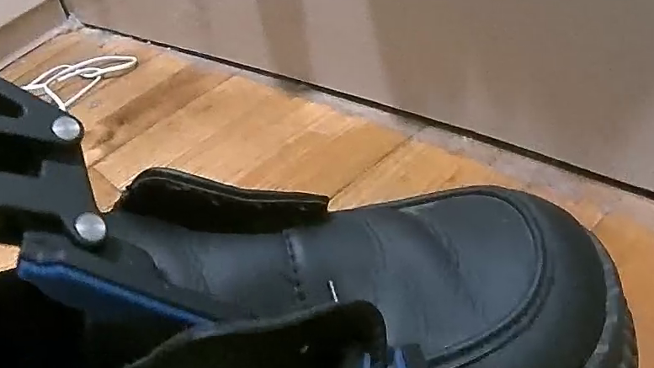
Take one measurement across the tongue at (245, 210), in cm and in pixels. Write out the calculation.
Actual size ≈ 6.4 cm
Endpoints: (125, 189), (319, 223)
Size in pixels = √((319 − 125)² + (223 − 189)²) = 197 px
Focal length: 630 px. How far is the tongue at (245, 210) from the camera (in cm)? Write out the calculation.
Distance from the camera = focal length × actual size / size in pixels = 630 × 6.4 / 197 = 20.5 cm
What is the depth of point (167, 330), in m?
0.15
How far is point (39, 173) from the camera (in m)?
0.14
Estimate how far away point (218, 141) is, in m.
0.44
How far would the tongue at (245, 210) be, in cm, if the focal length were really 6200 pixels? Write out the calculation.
Distance from the camera = focal length × actual size / size in pixels = 6200 × 6.4 / 197 = 201.4 cm
